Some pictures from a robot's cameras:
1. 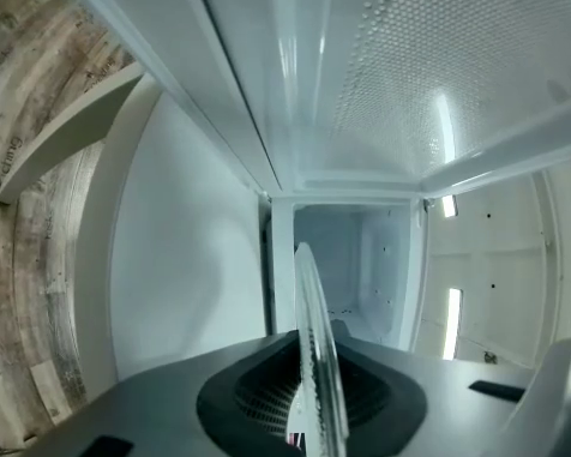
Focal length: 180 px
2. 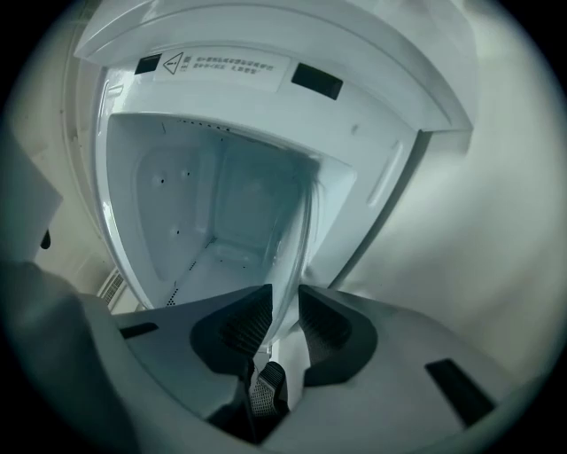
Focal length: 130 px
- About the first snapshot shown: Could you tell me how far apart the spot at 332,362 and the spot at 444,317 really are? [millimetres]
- 4208 mm
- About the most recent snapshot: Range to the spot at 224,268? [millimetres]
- 318 mm
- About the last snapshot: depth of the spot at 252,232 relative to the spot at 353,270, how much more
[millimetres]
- 260 mm
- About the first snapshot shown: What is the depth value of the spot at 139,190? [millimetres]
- 66 mm
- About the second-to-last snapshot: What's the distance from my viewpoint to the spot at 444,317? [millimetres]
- 2485 mm
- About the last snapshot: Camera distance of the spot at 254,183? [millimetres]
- 308 mm
